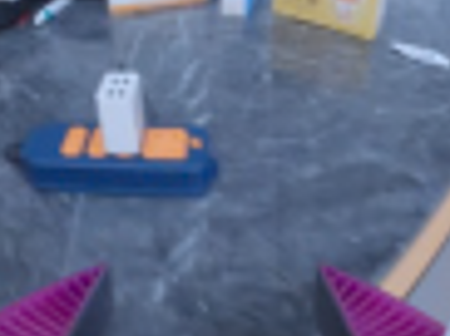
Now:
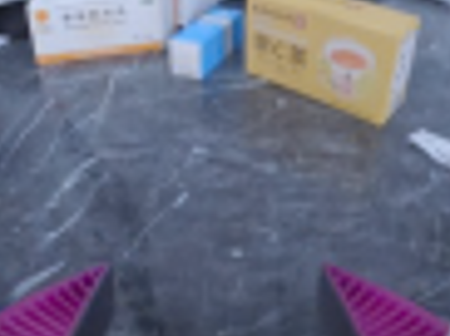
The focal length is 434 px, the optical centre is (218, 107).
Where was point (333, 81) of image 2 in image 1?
[337, 12]
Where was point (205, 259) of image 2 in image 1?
[294, 103]
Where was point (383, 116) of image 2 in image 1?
[371, 33]
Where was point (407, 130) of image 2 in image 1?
[388, 43]
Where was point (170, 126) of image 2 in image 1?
[238, 42]
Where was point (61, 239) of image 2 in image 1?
[200, 102]
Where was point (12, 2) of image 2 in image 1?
out of view
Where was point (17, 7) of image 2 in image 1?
out of view
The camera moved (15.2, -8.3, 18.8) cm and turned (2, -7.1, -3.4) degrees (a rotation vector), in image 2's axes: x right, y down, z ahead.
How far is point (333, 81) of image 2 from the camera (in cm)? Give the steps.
In image 1: (337, 12)
Lens distortion: too large to triangulate
Depth ≈ 42.1 cm
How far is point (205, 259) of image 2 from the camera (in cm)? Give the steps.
In image 1: (294, 103)
Lens distortion: too large to triangulate
Depth ≈ 27.7 cm
